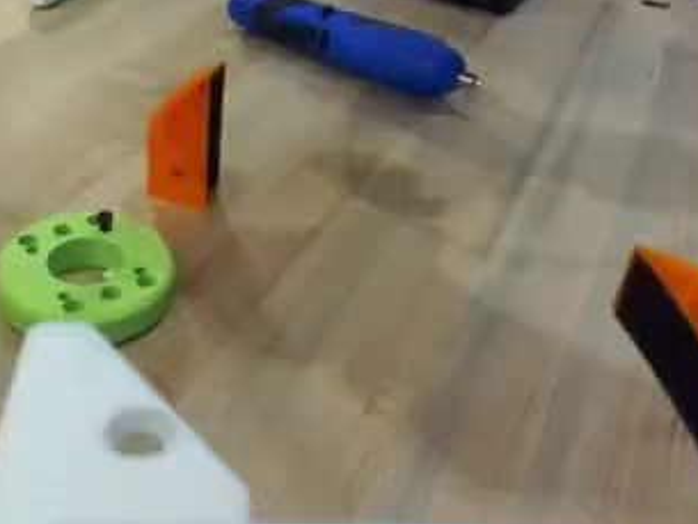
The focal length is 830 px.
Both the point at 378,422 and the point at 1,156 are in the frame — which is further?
the point at 1,156

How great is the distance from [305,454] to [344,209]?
18.9 centimetres

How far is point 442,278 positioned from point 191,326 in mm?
145

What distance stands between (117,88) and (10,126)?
9.2 cm

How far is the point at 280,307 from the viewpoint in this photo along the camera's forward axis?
1.409 feet

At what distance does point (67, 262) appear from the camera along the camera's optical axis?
0.416m

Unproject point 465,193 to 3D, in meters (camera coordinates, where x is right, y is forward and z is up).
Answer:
(0.073, 0.543, 0.044)

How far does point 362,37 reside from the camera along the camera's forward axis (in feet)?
2.058

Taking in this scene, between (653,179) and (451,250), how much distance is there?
0.181 meters

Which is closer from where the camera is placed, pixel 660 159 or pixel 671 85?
pixel 660 159

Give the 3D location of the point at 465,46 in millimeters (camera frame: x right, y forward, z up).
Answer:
(99, 729, 185)

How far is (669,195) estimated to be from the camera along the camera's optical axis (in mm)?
575

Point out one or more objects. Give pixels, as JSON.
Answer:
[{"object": "bare white holder", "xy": [101, 477]}]

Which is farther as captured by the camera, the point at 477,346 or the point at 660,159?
the point at 660,159

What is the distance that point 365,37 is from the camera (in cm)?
62.7

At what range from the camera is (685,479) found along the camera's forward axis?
38.3 cm

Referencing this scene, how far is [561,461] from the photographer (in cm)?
38.0

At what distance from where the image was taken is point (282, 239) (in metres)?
0.475
